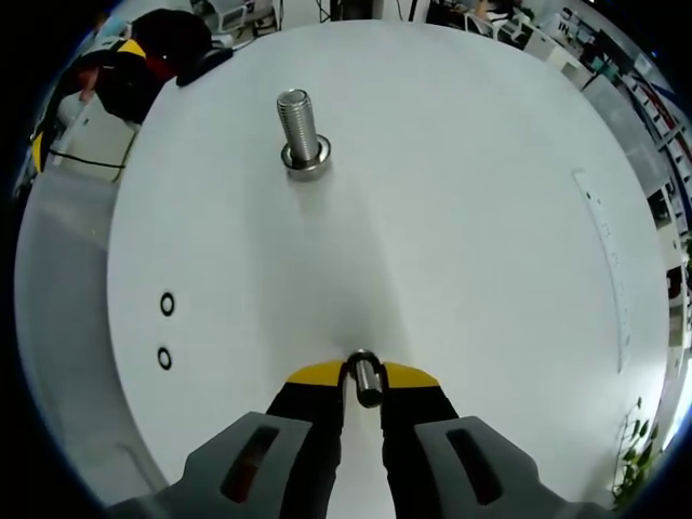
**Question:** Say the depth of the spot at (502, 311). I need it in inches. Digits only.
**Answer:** 5.3

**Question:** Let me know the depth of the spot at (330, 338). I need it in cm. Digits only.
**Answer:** 13.2

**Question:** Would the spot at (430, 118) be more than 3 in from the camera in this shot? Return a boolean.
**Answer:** true

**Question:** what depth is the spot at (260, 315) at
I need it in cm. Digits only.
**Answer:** 13.5

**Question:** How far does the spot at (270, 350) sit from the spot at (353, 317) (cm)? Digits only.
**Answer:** 5.6

